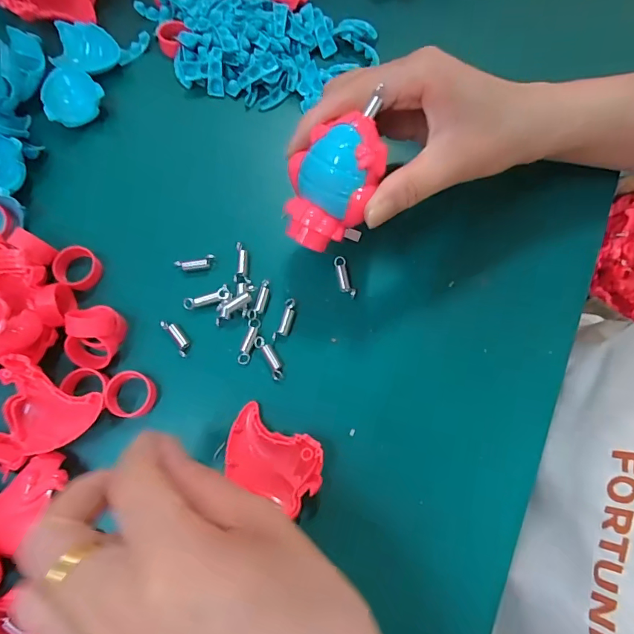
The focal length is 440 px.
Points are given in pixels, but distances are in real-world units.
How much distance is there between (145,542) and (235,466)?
107 millimetres

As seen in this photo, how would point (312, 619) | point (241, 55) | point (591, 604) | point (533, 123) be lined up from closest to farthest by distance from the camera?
point (312, 619) < point (591, 604) < point (533, 123) < point (241, 55)

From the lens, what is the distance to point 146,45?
32.1cm

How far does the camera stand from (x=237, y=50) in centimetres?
30.1

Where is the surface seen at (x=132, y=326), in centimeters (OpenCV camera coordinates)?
(-11.5, 0.6, 27.2)

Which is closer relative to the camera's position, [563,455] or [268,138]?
[563,455]

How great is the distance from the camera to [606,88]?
9.36 inches

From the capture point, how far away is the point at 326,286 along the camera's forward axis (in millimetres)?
274

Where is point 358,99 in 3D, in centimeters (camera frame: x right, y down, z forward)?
(2.0, -10.8, 21.5)

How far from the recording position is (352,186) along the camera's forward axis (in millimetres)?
212

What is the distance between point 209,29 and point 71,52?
0.10 meters

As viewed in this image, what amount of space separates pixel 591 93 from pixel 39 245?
32.5 centimetres

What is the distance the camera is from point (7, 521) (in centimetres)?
21.5

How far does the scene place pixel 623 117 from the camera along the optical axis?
0.24 metres

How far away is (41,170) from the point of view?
297 mm

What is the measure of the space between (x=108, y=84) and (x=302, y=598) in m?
0.35

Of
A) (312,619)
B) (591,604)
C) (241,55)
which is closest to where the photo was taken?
(312,619)

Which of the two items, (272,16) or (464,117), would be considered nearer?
(464,117)

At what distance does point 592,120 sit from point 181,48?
0.884ft

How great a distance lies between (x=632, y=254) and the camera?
31.38 inches

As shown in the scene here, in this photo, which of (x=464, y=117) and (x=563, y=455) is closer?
(x=464, y=117)

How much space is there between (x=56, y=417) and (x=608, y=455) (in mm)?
285

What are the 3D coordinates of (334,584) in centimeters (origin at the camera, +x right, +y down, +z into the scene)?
(0.6, 9.0, 14.6)
